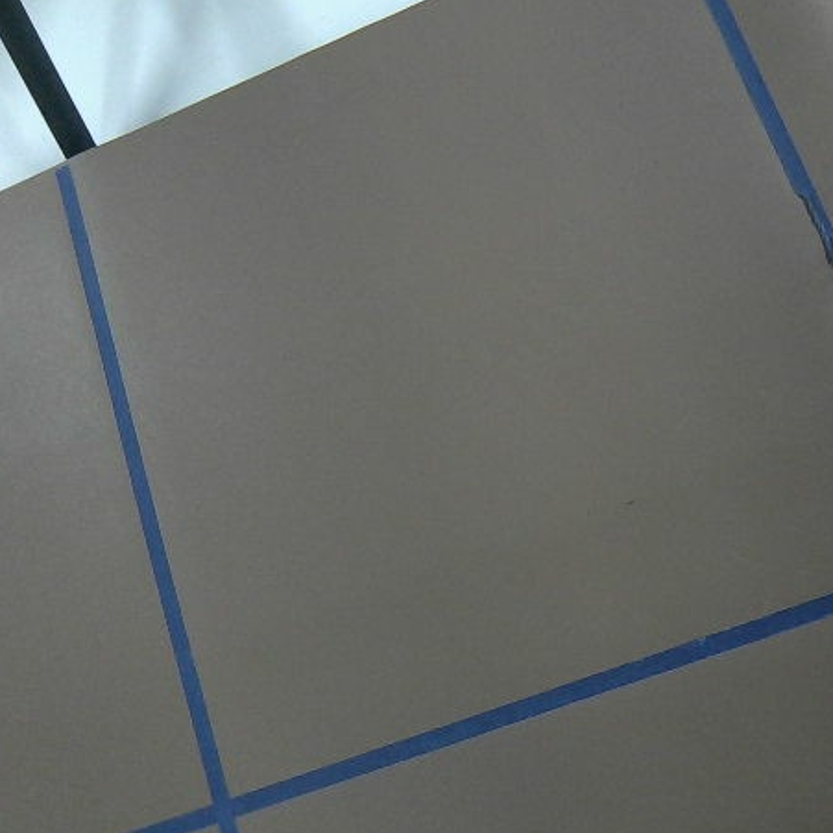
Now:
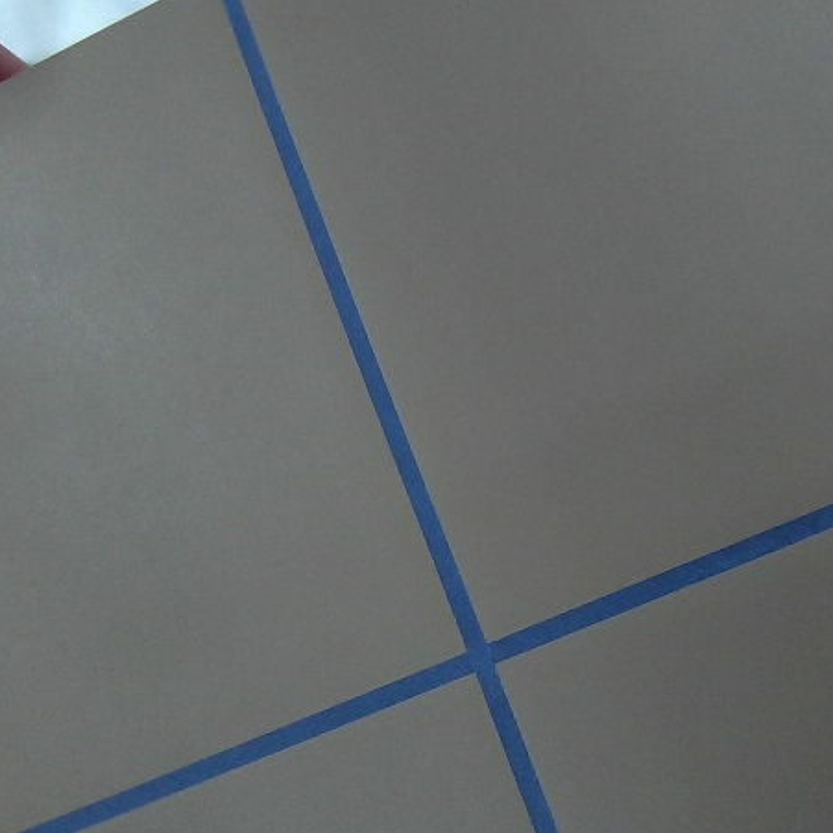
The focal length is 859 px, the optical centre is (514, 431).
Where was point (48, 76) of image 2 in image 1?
out of view
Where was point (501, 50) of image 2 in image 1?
[290, 264]
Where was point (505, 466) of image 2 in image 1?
[259, 639]
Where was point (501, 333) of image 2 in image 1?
[267, 519]
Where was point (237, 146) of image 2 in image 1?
[62, 330]
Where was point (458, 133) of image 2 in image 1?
[248, 335]
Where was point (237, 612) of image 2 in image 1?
[25, 750]
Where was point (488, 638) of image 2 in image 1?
[233, 793]
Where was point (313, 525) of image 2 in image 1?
[94, 678]
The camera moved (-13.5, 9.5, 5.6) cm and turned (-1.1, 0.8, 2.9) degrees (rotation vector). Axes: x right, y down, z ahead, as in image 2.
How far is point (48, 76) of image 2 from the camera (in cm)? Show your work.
Same point in image 1: out of view, so can't triangulate
Depth by eye ≈ 48.1 cm
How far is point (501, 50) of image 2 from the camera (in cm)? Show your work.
Same point in image 1: (290, 264)
Lens distortion: small
Corrected for the turn = (290, 264) rotated by (1.1, -0.8, -2.9) degrees = (268, 258)
Disparity in x = 268 - 501 = -233 px
Pixels from centre = 268 - 514 = -246 px
Depth = (focal length · move right - pixels from centre · move ahead) / disparity = (859 · (-13.5) - (-246) · 5.6) / (-233) = (-11596.5 - (-1377.6)) / (-233) = -10218.9 / (-233) = 43.9 cm
